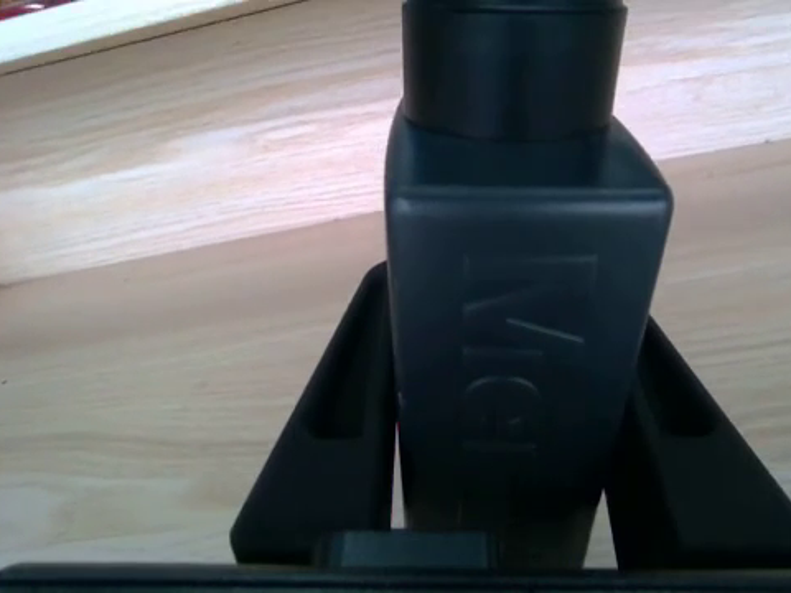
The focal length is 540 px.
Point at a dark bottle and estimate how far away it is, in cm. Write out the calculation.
Location: (528, 205)
Edge pixels: (391, 283), (653, 283)
Span in the image = 653 - 391 = 262 px
True span: about 3.3 cm
Distance = focal length * true span / span in the image = 540 * 3.3 / 262 = 6.8 cm
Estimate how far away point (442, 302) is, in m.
0.069
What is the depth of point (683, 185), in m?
0.357
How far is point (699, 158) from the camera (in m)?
0.394
